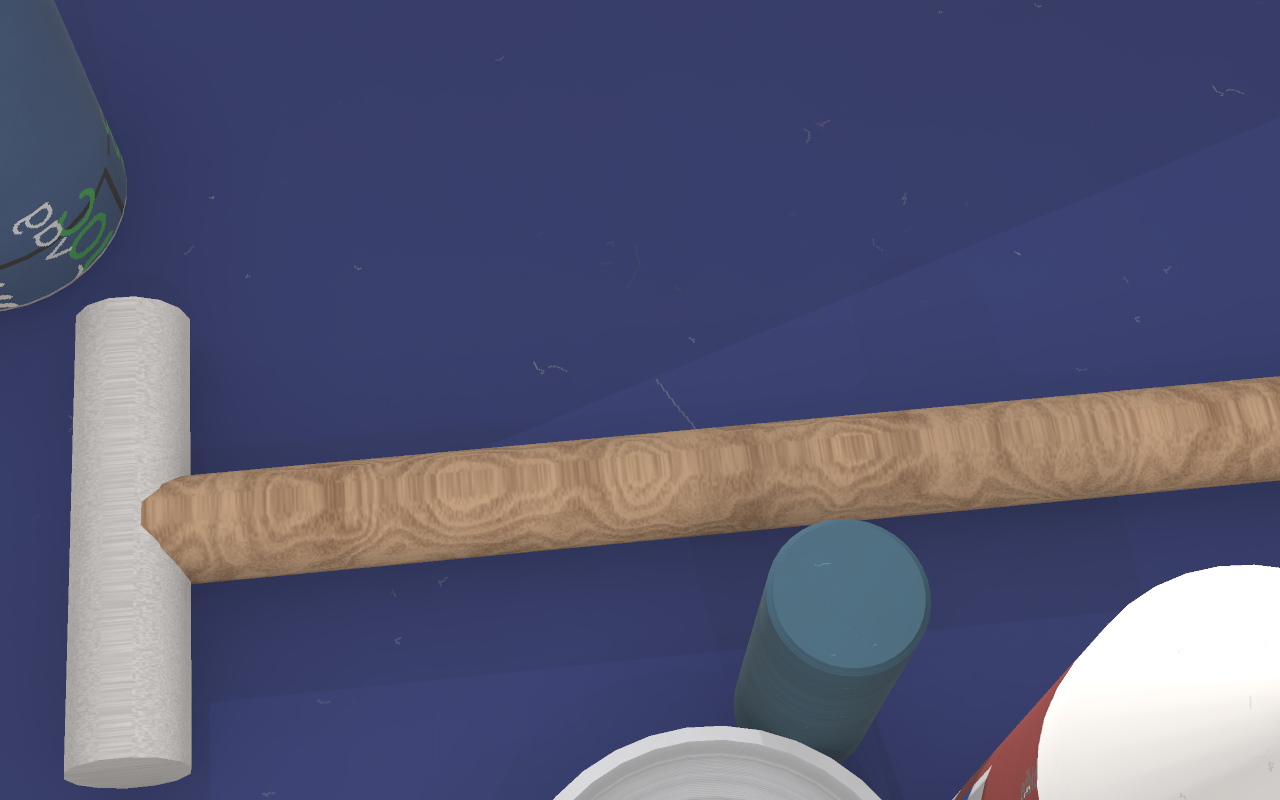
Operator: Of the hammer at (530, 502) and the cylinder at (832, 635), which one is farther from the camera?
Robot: the hammer
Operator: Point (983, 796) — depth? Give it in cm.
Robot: 32.8 centimeters
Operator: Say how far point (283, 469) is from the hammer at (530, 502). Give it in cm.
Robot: 5.8 centimeters
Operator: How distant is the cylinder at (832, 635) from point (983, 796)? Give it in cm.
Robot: 4.3 centimeters
